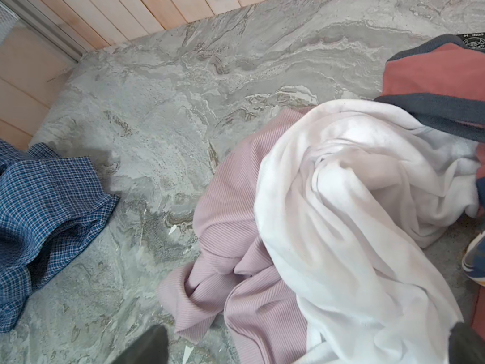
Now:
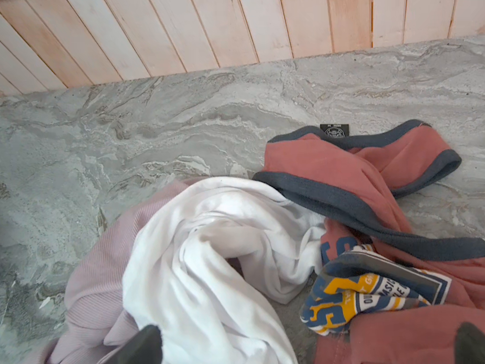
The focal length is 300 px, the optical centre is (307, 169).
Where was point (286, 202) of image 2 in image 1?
[421, 129]
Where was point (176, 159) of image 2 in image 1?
[279, 90]
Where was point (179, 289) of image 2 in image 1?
[318, 221]
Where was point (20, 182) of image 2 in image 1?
[138, 121]
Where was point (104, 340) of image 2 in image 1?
[234, 269]
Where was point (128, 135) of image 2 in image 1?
[228, 70]
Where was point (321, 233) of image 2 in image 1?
[475, 165]
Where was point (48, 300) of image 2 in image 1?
[175, 227]
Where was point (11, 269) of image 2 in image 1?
[141, 198]
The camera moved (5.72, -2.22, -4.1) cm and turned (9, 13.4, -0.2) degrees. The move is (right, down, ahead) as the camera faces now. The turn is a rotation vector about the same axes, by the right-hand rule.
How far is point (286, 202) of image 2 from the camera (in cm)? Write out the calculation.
In image 1: (421, 129)
Lens distortion: small
Without the rotation = (421, 129) rotated by (-9, -13.4, 0.2) degrees = (345, 178)
Parallax in x = 345 − 286 = 59 px
Pixels from centre = 345 − 307 = 38 px
Depth = (focal length × move right − pixels from centre × move ahead) / parallax = (300 × 5.72 − 38 × (-4.1)) / 59 = (1716 − (-155.8)) / 59 = 1871.8 / 59 = 31.7 cm
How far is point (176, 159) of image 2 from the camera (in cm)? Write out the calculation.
In image 1: (279, 90)
Lens distortion: small, but non-square pixels can throw off triangulation
Estimated depth ≈ 42.5 cm
